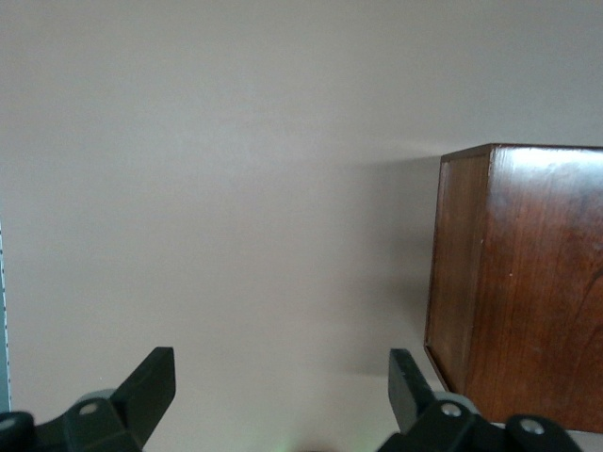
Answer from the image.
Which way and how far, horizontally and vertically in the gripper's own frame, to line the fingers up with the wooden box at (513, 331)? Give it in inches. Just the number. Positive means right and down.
(+10.3, +3.3)

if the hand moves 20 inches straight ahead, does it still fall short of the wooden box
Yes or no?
No

